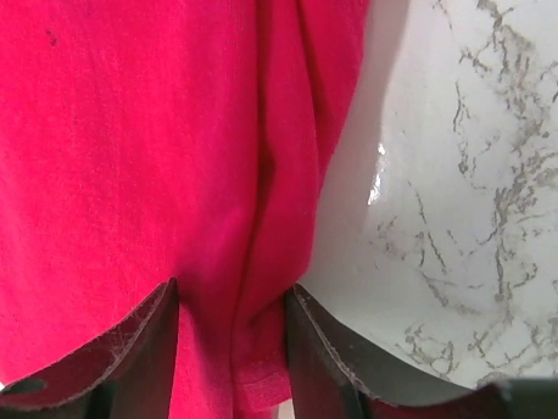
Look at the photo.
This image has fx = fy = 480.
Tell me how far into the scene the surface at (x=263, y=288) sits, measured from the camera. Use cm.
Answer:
13.6 cm.
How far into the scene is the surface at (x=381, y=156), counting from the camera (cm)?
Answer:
13.2 cm.
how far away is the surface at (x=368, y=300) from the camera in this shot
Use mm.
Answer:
141 mm.
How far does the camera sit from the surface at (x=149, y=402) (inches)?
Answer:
3.7 in.
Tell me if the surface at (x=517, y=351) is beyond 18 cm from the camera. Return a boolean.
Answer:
False
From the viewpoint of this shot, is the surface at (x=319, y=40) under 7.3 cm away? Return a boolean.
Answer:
False
